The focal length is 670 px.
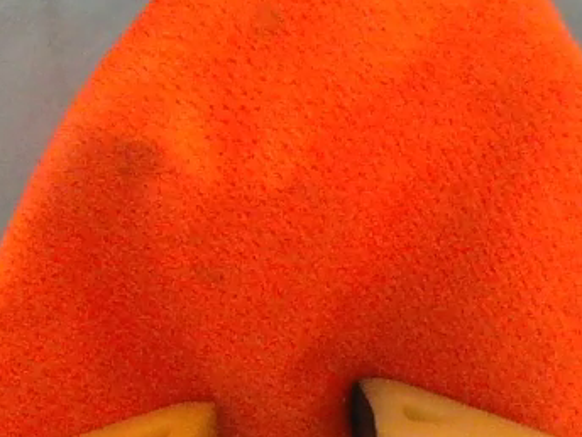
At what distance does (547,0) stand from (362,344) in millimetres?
52

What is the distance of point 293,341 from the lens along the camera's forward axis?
0.093 meters

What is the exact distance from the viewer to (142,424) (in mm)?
81

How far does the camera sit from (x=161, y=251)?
9.0cm

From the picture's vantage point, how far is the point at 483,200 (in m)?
0.092

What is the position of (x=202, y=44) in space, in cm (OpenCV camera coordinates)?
(-1.2, -2.3, 8.6)

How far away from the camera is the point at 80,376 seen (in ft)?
0.302

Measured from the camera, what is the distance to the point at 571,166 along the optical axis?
0.299 feet

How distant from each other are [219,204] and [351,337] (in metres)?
0.026

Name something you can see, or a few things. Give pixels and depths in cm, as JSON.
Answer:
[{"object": "orange cloth", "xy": [317, 134], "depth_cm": 8.9}]

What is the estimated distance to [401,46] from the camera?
8.8 cm

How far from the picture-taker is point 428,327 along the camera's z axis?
95 millimetres

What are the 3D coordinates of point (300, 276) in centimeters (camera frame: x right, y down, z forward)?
(0.1, 0.8, 9.2)

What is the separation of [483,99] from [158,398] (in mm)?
61
